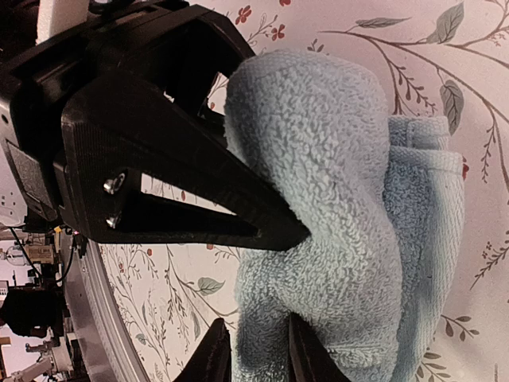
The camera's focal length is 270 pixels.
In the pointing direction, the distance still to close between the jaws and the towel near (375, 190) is 1.0 cm.
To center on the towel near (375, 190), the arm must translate right.
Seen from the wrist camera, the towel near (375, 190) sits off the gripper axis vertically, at 5.3 cm up.
